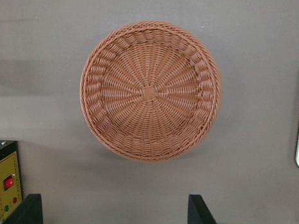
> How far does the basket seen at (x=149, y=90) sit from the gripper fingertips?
~16.1 in.
